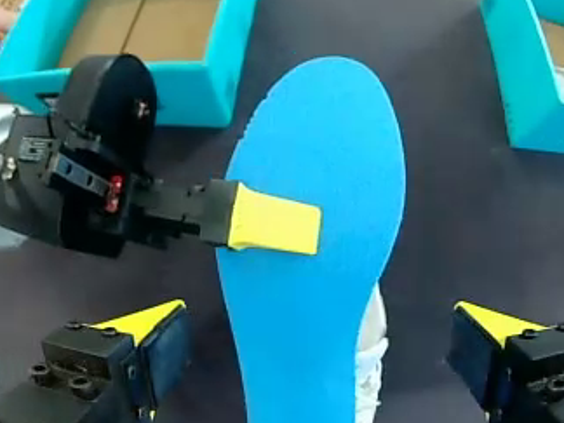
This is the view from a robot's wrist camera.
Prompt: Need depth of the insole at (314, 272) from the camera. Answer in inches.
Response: 6.6 inches.

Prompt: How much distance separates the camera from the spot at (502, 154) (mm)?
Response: 458 millimeters.

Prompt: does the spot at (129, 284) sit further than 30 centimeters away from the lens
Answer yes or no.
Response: Yes.

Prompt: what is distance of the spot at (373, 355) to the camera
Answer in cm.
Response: 27.4 centimeters.

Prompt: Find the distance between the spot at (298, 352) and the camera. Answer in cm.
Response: 17.0 centimeters.

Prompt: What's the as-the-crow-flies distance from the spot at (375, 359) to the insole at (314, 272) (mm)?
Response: 162 millimeters.

